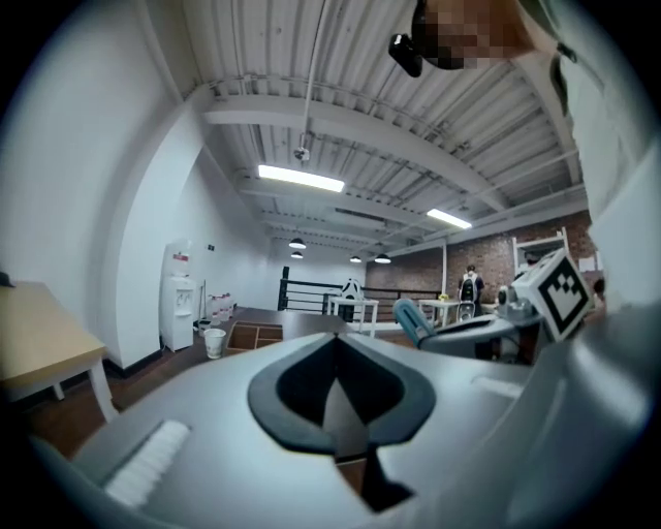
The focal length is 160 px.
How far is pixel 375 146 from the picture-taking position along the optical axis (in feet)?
4.71

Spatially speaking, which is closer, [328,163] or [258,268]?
[328,163]

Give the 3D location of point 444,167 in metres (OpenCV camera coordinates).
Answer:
(1.414, -1.152, 1.501)

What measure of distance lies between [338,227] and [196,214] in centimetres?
360.6

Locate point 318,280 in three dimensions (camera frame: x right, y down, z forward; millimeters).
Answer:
(-370, 628, 4935)

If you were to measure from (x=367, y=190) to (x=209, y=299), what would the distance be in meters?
3.48

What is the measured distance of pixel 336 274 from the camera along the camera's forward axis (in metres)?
4.96

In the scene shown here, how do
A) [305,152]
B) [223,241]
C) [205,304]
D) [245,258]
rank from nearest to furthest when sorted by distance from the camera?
[305,152]
[205,304]
[223,241]
[245,258]

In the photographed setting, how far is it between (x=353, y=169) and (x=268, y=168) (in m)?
1.36

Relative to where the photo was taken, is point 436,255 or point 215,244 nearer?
point 215,244

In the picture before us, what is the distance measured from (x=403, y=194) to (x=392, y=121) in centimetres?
165.1

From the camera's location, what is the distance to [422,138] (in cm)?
145.3

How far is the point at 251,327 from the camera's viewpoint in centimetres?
49.1

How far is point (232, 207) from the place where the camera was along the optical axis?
271.6 cm

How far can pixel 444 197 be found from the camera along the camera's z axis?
2.56 m

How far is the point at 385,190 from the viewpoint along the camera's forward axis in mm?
2755

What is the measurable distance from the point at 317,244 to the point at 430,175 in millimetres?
3708

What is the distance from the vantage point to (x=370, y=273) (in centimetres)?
505.6

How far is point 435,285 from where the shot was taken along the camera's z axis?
3.94 metres

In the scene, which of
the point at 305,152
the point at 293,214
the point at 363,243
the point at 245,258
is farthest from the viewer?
the point at 363,243

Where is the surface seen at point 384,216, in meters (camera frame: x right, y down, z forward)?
(1.184, -0.968, 3.214)

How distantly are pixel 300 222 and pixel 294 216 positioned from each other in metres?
0.24

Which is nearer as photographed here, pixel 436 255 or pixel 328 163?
pixel 328 163
